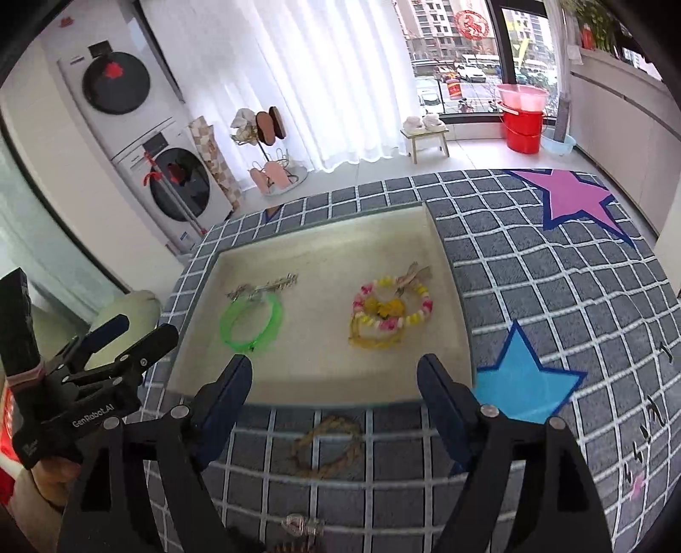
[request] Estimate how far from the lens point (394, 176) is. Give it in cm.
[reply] About 144.5 cm.
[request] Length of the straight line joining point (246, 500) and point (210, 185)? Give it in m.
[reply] I'd say 1.849 m.
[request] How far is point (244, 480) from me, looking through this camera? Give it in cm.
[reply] I'd estimate 17.5 cm.
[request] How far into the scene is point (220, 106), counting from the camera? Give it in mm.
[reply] That's 1431 mm.
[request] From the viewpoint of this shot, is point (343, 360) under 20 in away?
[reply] Yes
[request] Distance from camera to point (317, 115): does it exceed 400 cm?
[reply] No
